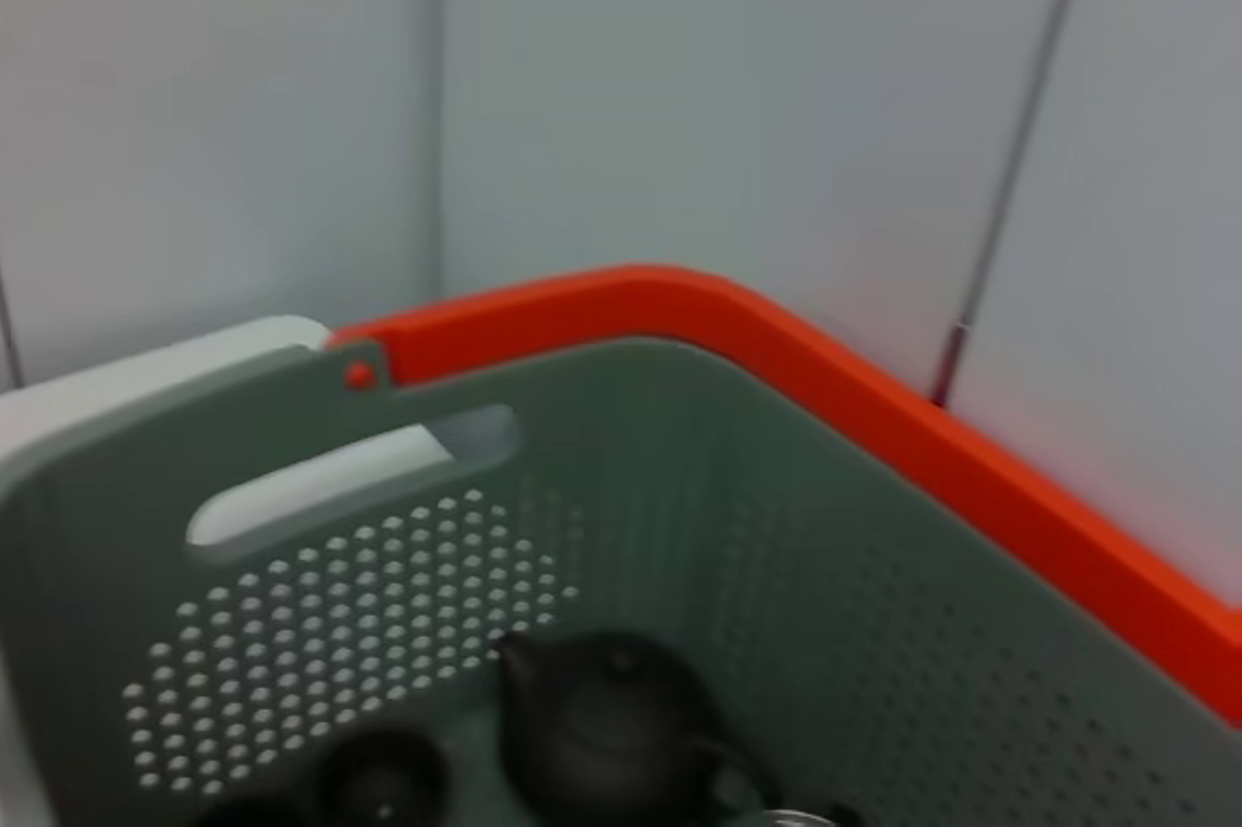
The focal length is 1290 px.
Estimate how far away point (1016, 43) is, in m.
0.380
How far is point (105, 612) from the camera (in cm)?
36.4
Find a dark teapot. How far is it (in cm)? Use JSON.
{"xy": [612, 729], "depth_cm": 44.8}
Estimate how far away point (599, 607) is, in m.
0.493
